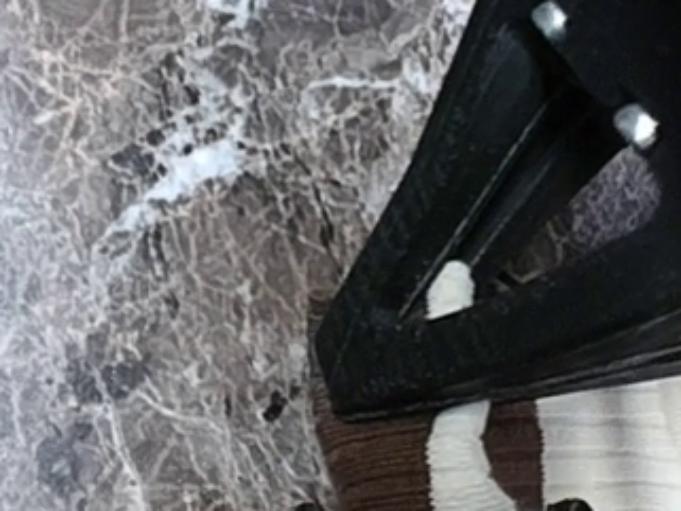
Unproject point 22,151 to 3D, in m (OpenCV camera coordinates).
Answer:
(-0.059, -0.018, 0.125)

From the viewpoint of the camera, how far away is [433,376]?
9.7cm

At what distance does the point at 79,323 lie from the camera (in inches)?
4.69

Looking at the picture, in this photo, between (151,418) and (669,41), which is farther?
(151,418)

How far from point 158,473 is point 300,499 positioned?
2.4cm

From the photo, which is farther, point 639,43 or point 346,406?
point 346,406

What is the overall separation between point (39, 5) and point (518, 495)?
12.6 centimetres

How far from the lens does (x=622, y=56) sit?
7.8cm

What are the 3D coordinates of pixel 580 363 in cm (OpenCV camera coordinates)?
(2.8, 1.3, 8.3)

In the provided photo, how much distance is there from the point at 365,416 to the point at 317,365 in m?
0.019

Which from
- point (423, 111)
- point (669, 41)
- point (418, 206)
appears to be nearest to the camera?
point (669, 41)

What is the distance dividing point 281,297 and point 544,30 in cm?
6.7

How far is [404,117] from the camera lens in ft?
0.486

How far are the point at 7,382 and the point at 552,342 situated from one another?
87 millimetres

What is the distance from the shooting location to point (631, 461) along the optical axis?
13.0 cm

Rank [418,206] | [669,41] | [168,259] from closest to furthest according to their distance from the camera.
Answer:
[669,41] < [418,206] < [168,259]

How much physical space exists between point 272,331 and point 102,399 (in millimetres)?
32

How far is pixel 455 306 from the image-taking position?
0.357 ft

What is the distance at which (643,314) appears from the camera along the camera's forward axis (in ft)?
0.236

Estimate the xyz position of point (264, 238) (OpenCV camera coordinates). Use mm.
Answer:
(-14, -3, 132)

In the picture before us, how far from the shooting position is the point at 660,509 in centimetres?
12.8

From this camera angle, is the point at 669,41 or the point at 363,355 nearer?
the point at 669,41

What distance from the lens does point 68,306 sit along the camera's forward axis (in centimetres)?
12.0
